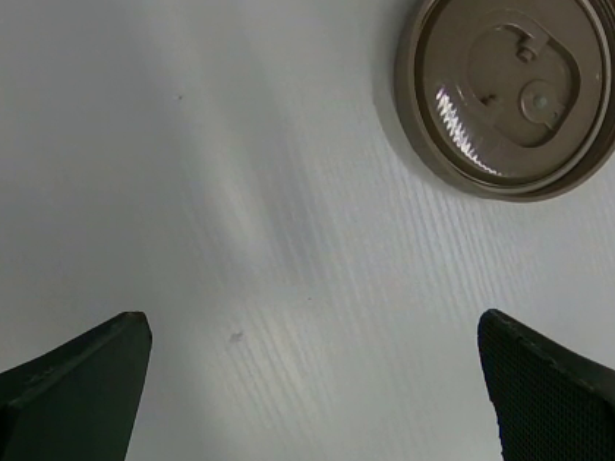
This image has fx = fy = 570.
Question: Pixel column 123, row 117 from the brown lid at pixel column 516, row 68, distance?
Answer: The Euclidean distance from pixel column 123, row 117 to the brown lid at pixel column 516, row 68 measures 18.0 centimetres.

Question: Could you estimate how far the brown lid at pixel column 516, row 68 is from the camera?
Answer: The camera depth at the brown lid at pixel column 516, row 68 is 27.2 centimetres.

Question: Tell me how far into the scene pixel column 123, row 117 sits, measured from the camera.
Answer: Judging by eye, pixel column 123, row 117 is 23.8 centimetres from the camera.

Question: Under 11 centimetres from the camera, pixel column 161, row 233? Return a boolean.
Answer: False

